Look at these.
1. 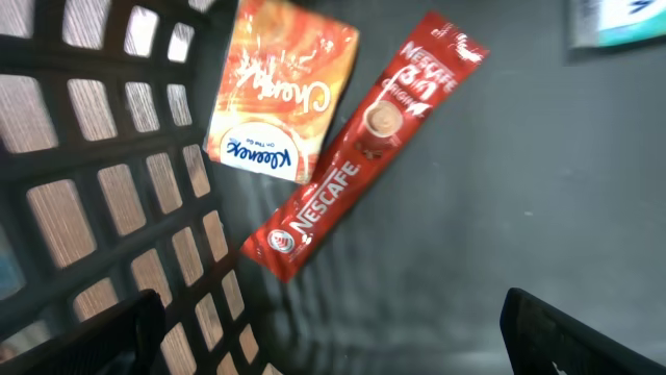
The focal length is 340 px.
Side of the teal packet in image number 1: right.
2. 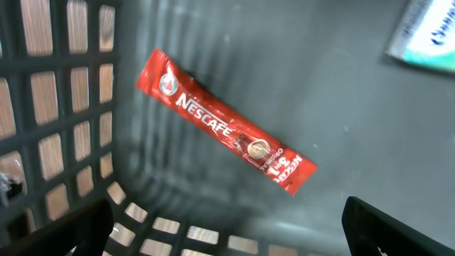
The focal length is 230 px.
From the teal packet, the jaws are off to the left as seen in the photo.
